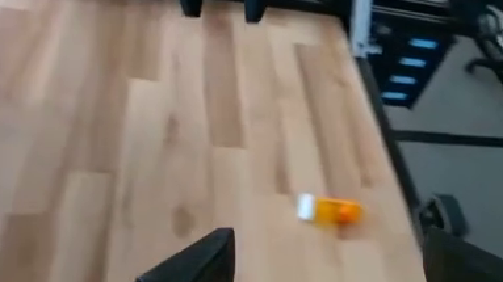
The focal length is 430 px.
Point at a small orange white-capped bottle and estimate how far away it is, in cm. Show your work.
Pixel: (321, 210)
Edge pixels: (297, 206), (360, 216)
Size in the image = sqrt((360 - 297)^2 + (216 - 206)^2) = 64 px
Actual size ≈ 7.0 cm
Depth = focal length * actual size / size in the image = 430 * 7.0 / 64 = 47.0 cm
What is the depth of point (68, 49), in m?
0.517
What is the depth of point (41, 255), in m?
0.359
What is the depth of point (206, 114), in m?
0.506
